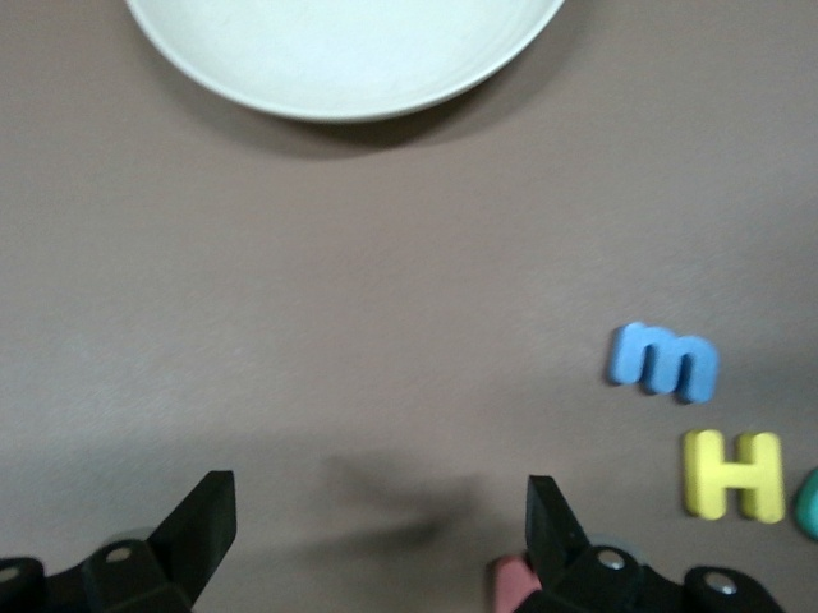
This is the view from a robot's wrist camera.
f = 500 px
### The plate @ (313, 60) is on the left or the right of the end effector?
Should be left.

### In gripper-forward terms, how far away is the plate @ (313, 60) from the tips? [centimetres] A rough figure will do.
Roughly 7 centimetres.

